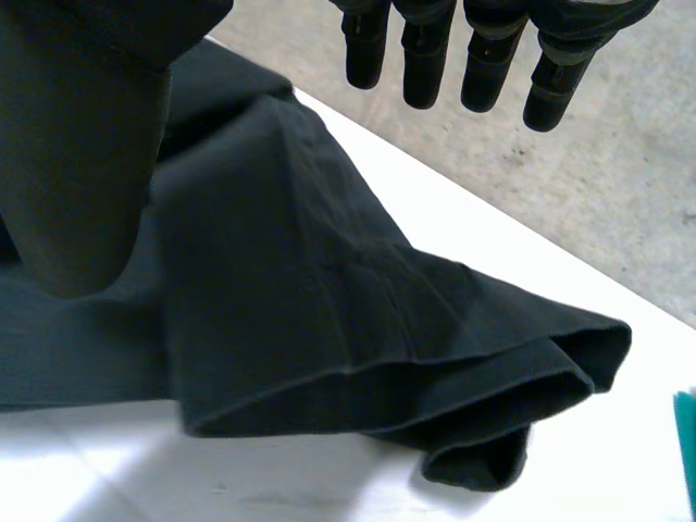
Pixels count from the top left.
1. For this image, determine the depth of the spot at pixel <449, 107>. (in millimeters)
Its depth is about 574 mm.
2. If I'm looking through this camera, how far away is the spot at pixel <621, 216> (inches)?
20.6 in, roughly.
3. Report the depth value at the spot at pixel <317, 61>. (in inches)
Estimated at 25.2 in.
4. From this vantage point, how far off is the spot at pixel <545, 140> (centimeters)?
53.4 cm from the camera.
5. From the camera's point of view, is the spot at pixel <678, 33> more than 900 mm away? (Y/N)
N
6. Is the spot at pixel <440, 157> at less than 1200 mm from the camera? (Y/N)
Y
